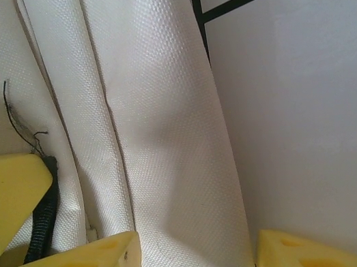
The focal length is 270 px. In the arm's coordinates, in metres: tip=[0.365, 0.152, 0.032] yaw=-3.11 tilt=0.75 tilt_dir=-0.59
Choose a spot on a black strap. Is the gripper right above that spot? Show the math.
Black strap: at (45, 210)
Spot straight below the gripper: (198, 244)
Offset right in the image: about -0.073 m
Offset up in the image: about 0.003 m
Image right, in the arm's axes = (cos(yaw), sin(yaw)) = (cos(-3.11), sin(-3.11)) = (-1.000, -0.032)
Image up, in the arm's axes = (-sin(yaw), cos(yaw)) = (0.032, -1.000)
Move = offset right * image right + offset up * image up = -0.073 * (-1.000, -0.032) + 0.003 * (0.032, -1.000) = (0.073, -0.001) m
New position = tip + move = (0.365, 0.152) + (0.073, -0.001) = (0.438, 0.151) m
Length of the move = sqrt(0.073^2 + (-0.001)^2) = 0.073 m
Lined up (within 0.02 m)? 0.073 >= 0.02, so no
